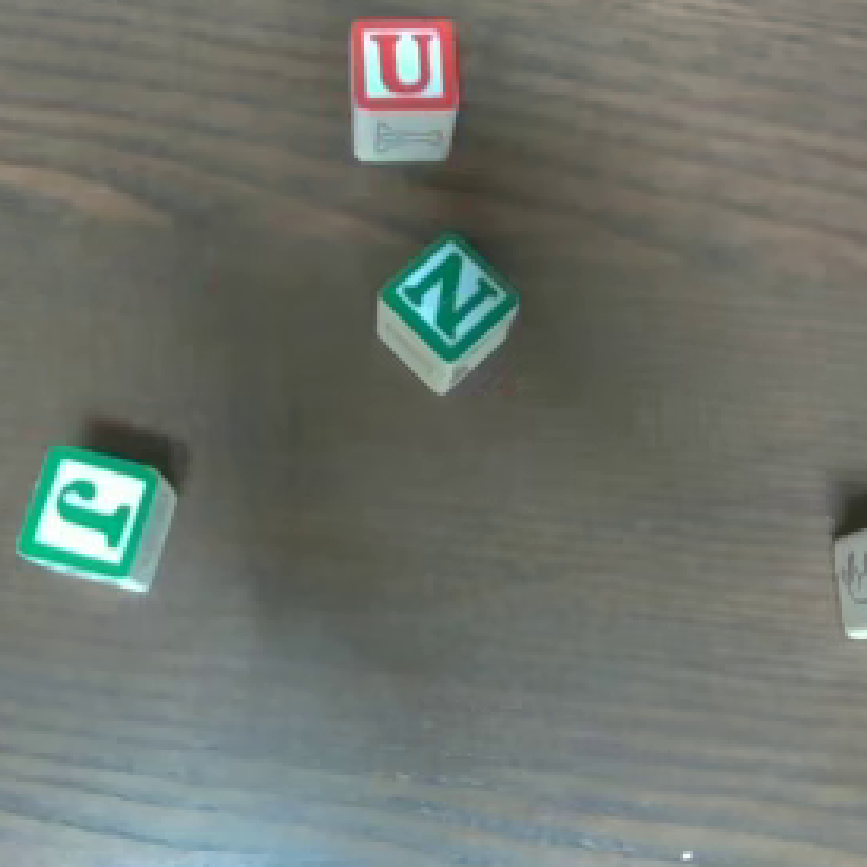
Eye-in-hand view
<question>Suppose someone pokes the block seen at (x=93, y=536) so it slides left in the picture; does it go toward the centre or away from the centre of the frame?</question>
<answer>Away from the centre.</answer>
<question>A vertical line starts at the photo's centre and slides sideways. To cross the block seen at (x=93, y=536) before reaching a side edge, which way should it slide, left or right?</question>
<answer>Left.</answer>
